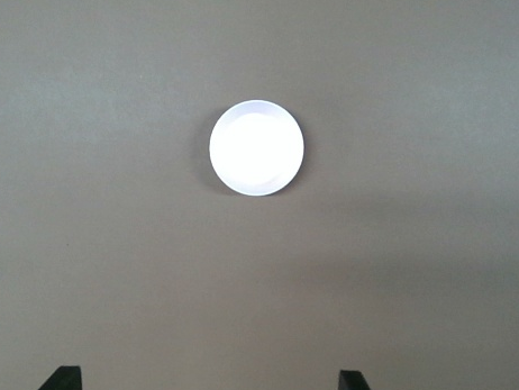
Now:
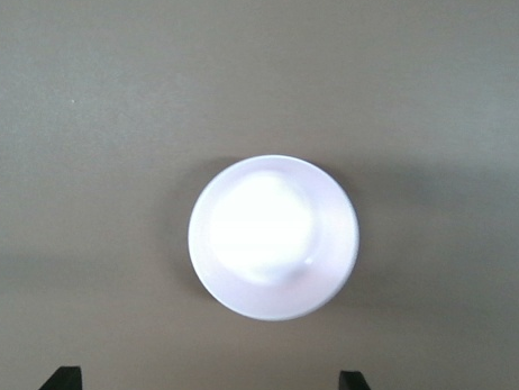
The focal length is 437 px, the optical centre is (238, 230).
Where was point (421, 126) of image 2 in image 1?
[341, 83]
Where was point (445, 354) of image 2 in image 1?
[366, 224]
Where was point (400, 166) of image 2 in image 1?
[330, 108]
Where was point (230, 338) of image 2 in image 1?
[234, 217]
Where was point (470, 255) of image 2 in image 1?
[376, 161]
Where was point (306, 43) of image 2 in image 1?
[271, 38]
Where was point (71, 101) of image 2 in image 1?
[138, 77]
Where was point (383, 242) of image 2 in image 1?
[323, 154]
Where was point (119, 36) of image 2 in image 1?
[165, 39]
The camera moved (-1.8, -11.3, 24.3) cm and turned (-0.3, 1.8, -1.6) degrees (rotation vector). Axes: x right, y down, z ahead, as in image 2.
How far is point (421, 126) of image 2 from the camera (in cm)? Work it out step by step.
Same point in image 1: (341, 83)
Lens distortion: small
Corrected for the turn = (341, 83) rotated by (0.3, -1.8, 1.6) degrees = (331, 84)
Shift in x = 331 - 421 = -90 px
Pixels from centre = 331 - 238 = 93 px
Depth = (focal length * move right - pixels from centre * move ahead) / shift = (437 * (-1.8) - 93 * 24.3) / (-90) = (-786.6 - 2259.9) / (-90) = -3046.5 / (-90) = 33.9 cm
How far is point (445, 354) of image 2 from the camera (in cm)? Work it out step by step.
Same point in image 1: (366, 224)
Lens distortion: small
Corrected for the turn = (366, 224) rotated by (0.3, -1.8, 1.6) degrees = (351, 225)
Shift in y = 225 - 354 = -129 px
Pixels from centre = 225 - 230 = -5 px
Depth = (focal length * move down - pixels from centre * move ahead) / shift = (437 * (-11.3) - (-5) * 24.3) / (-129) = (-4938.1 - (-121.5)) / (-129) = -4816.6 / (-129) = 37.3 cm
